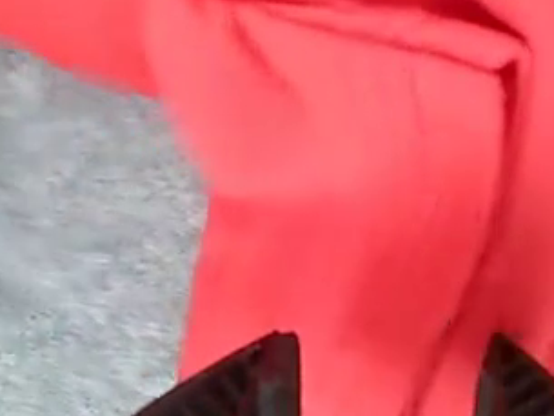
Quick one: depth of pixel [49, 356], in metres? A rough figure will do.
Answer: 0.20m
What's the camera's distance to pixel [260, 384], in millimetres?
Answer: 121mm
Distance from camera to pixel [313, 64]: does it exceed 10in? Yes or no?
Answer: no
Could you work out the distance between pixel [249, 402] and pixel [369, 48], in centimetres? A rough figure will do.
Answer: 6cm
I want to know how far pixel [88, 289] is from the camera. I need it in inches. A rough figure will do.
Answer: 7in
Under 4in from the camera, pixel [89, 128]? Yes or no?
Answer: no
